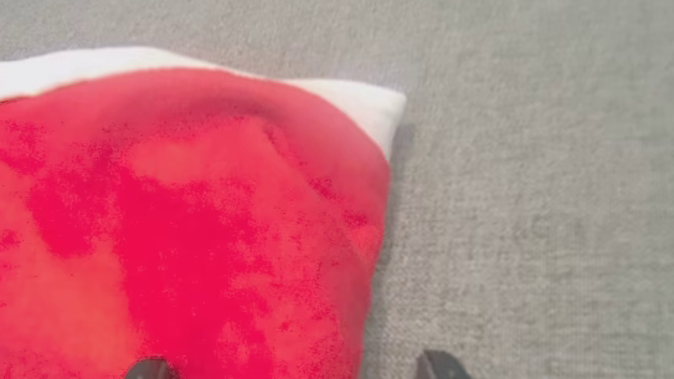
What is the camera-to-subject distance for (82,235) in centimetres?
13.6

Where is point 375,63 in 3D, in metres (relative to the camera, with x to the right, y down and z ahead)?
(0.010, -0.032, 0.173)

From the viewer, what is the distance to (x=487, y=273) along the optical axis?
4.52 inches

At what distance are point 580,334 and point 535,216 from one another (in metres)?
0.027

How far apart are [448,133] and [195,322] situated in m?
0.072

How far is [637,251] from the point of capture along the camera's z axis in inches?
4.27

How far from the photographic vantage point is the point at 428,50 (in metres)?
0.169

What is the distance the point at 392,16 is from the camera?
18.7cm

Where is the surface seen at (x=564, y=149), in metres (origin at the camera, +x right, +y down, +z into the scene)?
(0.045, -0.007, 0.129)

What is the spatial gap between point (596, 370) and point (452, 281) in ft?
0.099

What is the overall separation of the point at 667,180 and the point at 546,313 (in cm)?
3.4

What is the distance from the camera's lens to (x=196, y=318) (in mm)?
108

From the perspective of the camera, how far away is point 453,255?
120mm

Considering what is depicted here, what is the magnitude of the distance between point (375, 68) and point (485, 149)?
47mm

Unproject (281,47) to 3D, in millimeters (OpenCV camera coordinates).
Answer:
(-18, -42, 199)

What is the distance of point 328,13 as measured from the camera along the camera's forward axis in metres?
0.203

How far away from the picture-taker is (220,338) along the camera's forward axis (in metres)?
0.105
